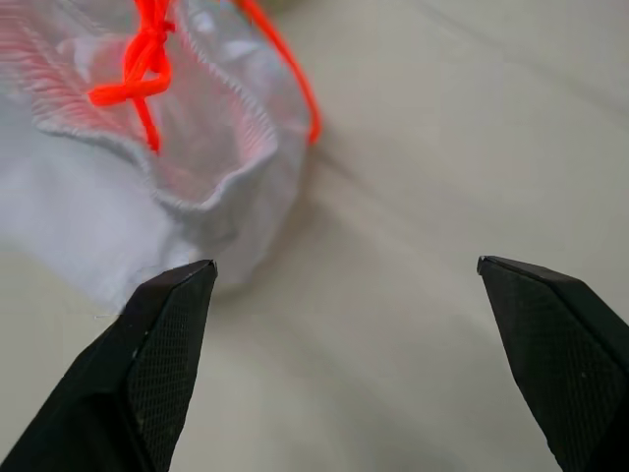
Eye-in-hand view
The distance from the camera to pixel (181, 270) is 9.0 cm.
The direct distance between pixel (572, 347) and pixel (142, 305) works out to 7.6 cm.
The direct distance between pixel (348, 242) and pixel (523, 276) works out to 10.6 cm.
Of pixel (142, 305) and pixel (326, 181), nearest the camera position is pixel (142, 305).
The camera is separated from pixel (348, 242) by 18.5 cm.
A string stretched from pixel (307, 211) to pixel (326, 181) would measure 2.0 cm.
